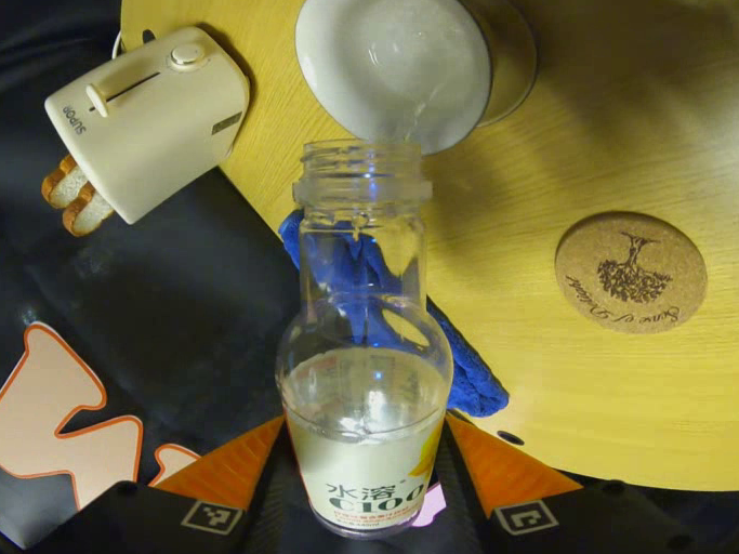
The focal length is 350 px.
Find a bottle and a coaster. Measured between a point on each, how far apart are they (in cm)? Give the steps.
Bottle: at (366, 367), depth ≈ 9.5 cm
Coaster: at (631, 264), depth ≈ 14.7 cm
Gap in the image plane ≈ 14.6 cm
Depth gap = 14.7 - 9.5 = 5.2 cm
Distance = √(gap in the image plane² + depth gap²) = √(14.6² + 5.2²) = 15.5 cm
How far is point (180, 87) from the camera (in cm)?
20.1
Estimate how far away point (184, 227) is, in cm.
42.9
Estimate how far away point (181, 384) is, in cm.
39.3
